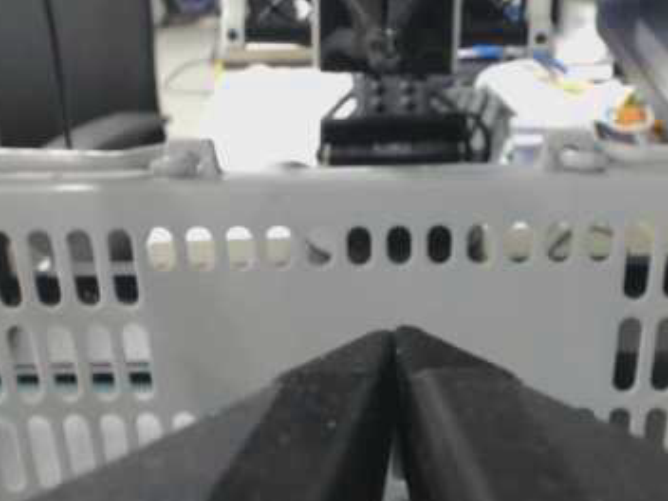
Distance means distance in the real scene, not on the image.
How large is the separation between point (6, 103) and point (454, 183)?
1.43 m

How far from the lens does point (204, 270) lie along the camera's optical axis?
413 mm

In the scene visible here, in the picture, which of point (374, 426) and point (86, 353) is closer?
point (374, 426)

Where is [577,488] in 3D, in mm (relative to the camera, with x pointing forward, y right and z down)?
(90, 18, 18)

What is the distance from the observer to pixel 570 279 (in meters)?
0.41

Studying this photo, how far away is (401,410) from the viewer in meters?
0.14

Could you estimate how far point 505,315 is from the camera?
0.41 meters

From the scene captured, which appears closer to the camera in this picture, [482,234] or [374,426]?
[374,426]

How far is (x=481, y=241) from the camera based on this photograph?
15.86 inches

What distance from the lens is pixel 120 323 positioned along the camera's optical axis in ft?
1.38

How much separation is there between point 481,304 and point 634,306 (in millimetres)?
51

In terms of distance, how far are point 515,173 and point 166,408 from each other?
0.487 feet

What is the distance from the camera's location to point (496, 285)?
0.41 metres

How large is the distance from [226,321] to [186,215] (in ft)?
0.13

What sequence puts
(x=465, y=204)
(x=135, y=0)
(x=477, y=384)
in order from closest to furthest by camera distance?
(x=477, y=384) → (x=465, y=204) → (x=135, y=0)

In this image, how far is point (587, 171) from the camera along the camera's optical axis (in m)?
0.39

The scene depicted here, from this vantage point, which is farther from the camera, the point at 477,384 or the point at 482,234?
the point at 482,234

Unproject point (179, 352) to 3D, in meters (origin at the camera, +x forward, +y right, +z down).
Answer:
(0.426, -0.053, 0.035)

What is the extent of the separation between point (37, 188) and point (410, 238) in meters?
0.12

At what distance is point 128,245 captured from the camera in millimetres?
403

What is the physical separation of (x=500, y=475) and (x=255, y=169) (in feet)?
1.03

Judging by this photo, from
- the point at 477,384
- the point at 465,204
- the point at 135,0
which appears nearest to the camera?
the point at 477,384

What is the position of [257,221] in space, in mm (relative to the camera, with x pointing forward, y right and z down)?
(405, -25, -10)
